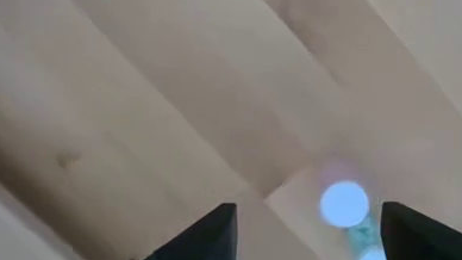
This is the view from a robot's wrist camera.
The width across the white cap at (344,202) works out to 1 inch.
